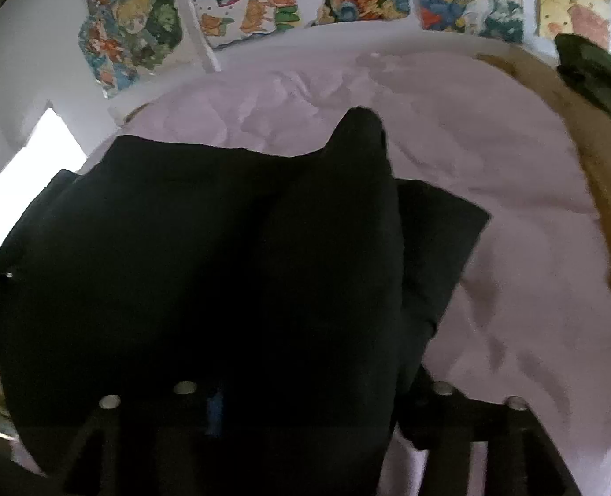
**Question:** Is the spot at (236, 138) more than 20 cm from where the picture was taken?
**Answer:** yes

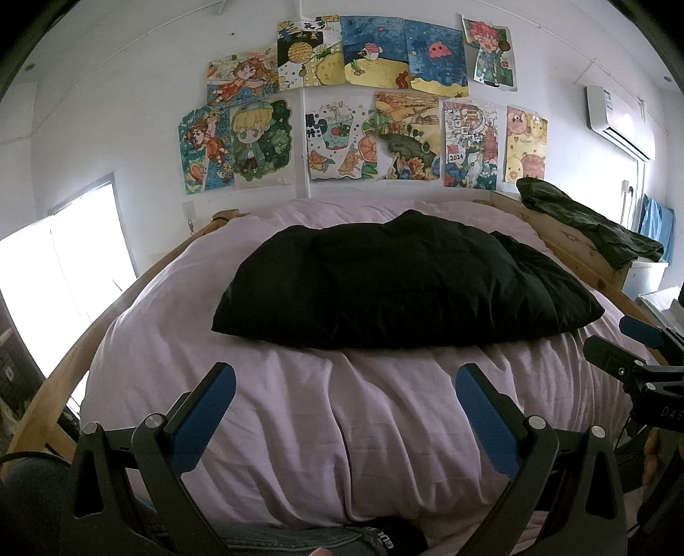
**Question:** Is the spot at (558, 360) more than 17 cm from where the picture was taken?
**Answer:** yes

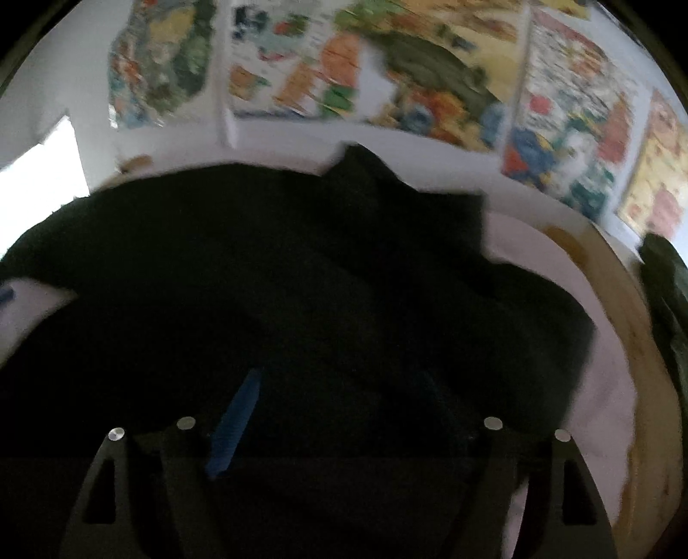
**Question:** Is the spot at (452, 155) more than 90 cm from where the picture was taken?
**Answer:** no

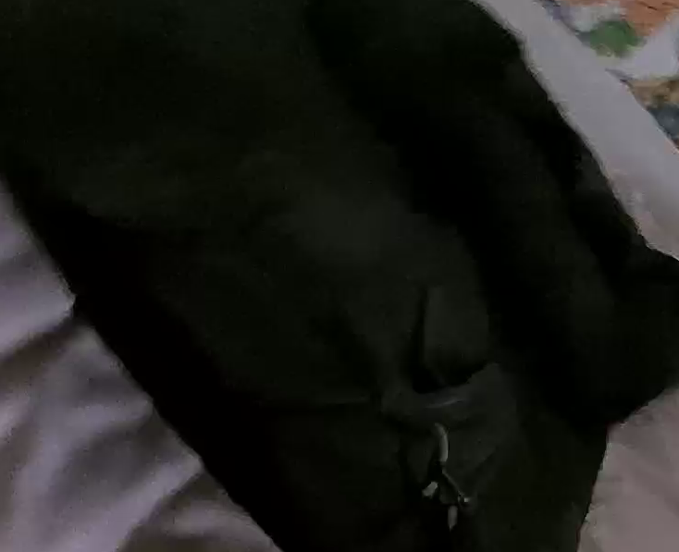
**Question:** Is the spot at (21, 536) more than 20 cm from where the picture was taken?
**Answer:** no

